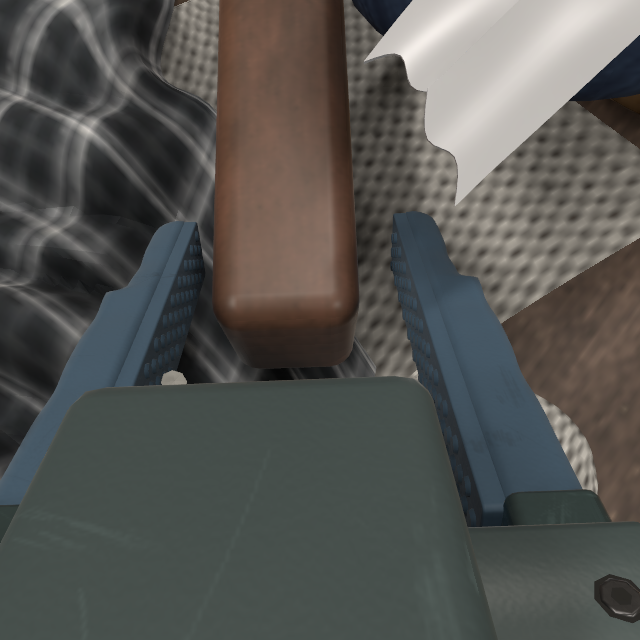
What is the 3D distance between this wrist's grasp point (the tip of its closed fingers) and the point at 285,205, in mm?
27

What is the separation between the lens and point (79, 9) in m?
0.181

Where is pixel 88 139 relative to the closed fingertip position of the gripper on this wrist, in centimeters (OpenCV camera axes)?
(-5.9, -3.0, 0.0)

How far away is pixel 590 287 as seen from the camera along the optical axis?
0.192 metres

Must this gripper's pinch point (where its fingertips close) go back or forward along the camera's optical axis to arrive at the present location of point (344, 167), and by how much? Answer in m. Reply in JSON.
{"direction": "back", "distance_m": 0.021}

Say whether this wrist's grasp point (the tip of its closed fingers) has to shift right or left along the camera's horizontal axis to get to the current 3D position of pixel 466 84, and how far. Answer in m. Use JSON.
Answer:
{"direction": "right", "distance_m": 0.031}

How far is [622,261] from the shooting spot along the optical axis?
194mm

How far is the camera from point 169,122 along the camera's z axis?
0.201 m

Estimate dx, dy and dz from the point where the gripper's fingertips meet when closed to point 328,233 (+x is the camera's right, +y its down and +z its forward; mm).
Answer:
(8, 1, -28)

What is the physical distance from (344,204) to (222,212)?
0.029 meters

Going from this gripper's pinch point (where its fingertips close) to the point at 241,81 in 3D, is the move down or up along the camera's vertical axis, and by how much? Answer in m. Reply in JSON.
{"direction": "up", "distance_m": 0.040}

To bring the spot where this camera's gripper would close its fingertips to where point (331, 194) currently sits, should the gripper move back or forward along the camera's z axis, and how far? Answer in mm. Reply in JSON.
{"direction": "back", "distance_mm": 25}

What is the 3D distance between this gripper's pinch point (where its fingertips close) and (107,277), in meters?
0.056

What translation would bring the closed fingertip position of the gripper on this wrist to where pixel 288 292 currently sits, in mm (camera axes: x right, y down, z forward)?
(-1, 15, -33)

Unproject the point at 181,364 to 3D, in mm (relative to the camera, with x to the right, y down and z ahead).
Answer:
(-42, 13, 180)

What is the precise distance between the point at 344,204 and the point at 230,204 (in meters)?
0.027

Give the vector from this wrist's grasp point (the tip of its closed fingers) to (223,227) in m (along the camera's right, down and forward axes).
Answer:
(-0.016, -0.001, -0.026)

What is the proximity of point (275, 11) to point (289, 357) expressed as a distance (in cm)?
9.3

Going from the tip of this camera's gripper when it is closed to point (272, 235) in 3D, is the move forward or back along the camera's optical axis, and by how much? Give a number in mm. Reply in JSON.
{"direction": "back", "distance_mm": 28}

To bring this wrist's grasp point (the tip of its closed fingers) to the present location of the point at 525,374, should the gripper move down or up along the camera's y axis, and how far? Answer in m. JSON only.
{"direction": "down", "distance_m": 0.038}
